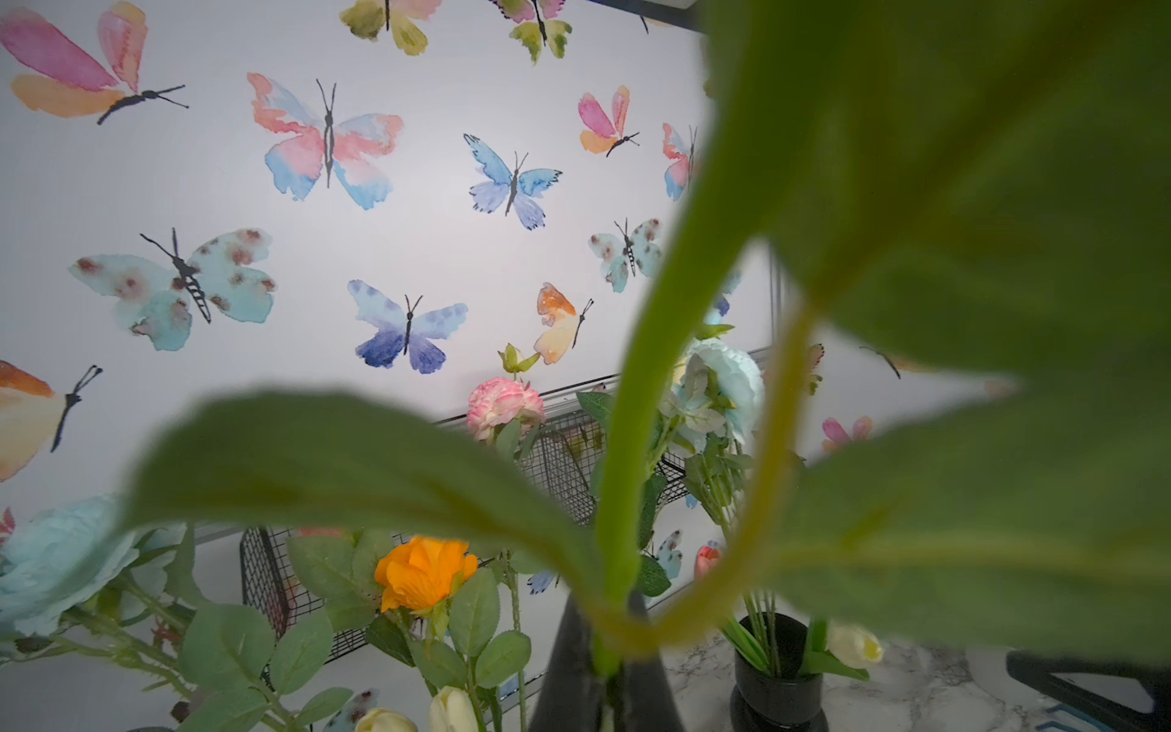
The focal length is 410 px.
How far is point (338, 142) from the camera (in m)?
0.458
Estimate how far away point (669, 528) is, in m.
0.800
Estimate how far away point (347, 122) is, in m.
0.461
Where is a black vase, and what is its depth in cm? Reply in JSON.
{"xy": [774, 703], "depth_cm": 42.7}
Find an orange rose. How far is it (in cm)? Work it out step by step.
Pixel: (416, 573)
Edge pixels: (403, 545), (441, 601)
Apparent size = sqrt((441 - 403)**2 + (601 - 545)**2) = 68 px
Physical size ~ 5.1 cm
Depth = focal length * physical size / apparent size = 410 * 5.1 / 68 = 30.8 cm
